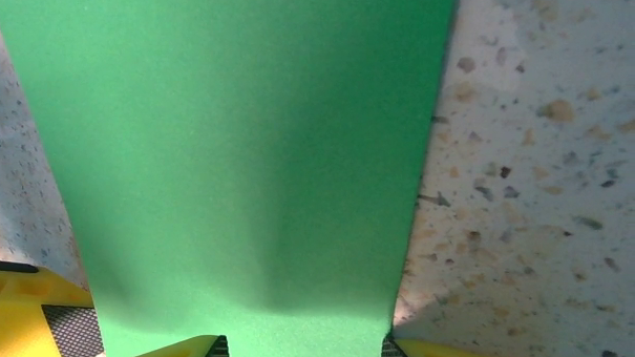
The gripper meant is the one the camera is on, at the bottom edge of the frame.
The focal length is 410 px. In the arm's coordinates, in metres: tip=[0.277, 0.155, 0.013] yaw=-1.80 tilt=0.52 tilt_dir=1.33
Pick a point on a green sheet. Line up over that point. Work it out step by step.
Green sheet: at (232, 99)
Where the gripper would land: (320, 336)
Gap right in the picture ~ -0.020 m
Gap up in the picture ~ 0.055 m
Picture right, in the arm's axes = (cos(yaw), sin(yaw)) = (cos(-1.80), sin(-1.80)) = (-0.227, -0.974)
Picture up, in the arm's axes = (-sin(yaw), cos(yaw)) = (0.974, -0.227)
Move = gap right * picture right + gap up * picture up = -0.020 * (-0.227, -0.974) + 0.055 * (0.974, -0.227) = (0.058, 0.007) m
New position = tip + move = (0.277, 0.155) + (0.058, 0.007) = (0.335, 0.162) m
Distance to move = sqrt(0.058**2 + 0.007**2) = 0.058 m
Lined up already (within 0.02 m)? 0.058 >= 0.02, so no
